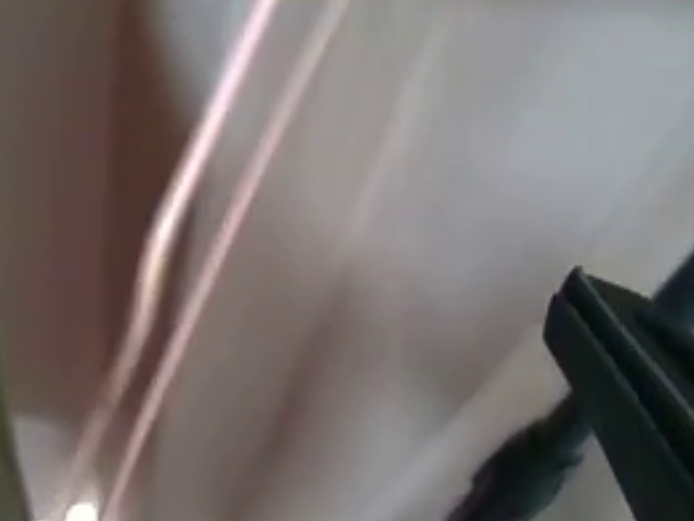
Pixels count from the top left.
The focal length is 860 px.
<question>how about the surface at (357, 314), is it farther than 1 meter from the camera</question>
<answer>no</answer>
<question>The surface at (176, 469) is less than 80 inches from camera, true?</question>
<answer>yes</answer>
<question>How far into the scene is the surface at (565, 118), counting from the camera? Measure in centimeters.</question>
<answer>approximately 56.1 centimeters</answer>
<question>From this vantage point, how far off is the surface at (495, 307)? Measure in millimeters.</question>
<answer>approximately 680 millimeters</answer>
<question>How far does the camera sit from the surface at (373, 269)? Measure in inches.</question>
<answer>approximately 26.7 inches</answer>
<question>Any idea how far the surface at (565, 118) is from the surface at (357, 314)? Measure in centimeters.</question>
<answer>approximately 23.5 centimeters</answer>
